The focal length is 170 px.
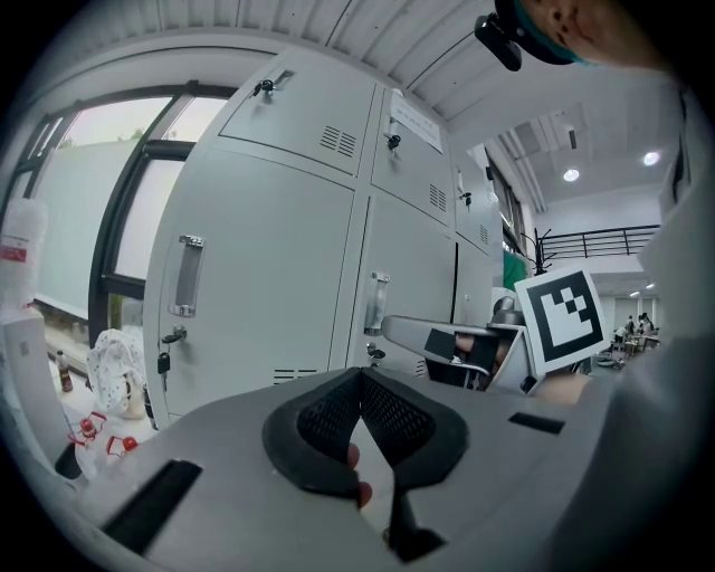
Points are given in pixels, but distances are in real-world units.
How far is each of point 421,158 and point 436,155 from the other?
0.297 ft

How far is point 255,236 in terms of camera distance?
21.2cm

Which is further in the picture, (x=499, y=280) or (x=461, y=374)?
(x=499, y=280)

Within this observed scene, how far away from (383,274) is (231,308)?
253 mm

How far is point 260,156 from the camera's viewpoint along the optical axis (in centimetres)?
21.0

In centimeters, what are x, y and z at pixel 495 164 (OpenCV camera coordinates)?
(345.3, -301.1, 298.9)

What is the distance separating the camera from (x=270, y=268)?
0.732 ft

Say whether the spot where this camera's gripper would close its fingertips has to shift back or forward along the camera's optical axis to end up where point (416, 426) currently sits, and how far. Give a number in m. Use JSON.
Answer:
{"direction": "back", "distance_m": 0.054}

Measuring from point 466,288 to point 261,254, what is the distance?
516mm

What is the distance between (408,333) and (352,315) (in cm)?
14.1

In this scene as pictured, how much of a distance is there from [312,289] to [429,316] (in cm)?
27.3

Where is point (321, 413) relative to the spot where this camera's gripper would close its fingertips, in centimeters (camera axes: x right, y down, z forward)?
(-2.5, 0.6, -4.5)

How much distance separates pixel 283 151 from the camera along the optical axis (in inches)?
8.92

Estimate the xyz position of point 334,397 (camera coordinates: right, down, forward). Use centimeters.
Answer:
(-1.2, 5.9, 7.8)

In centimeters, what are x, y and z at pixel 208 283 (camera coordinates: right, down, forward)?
(-20.0, -0.2, 18.2)

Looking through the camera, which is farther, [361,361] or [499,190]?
[499,190]

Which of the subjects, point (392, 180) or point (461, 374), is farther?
point (392, 180)

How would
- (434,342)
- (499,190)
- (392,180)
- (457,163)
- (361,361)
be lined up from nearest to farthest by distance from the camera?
(434,342), (361,361), (392,180), (457,163), (499,190)

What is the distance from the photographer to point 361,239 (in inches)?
11.50

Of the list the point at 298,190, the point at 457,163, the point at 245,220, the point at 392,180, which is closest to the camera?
the point at 245,220

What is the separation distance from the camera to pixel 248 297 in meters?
0.208

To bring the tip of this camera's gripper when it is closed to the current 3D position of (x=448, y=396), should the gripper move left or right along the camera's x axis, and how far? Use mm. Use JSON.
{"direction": "right", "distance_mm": 36}

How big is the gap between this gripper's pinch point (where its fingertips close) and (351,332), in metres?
0.173

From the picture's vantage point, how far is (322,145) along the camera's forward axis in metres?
0.259

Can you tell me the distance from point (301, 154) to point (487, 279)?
26.97 inches

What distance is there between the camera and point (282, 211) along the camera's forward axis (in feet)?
0.754

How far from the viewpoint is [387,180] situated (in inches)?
12.84
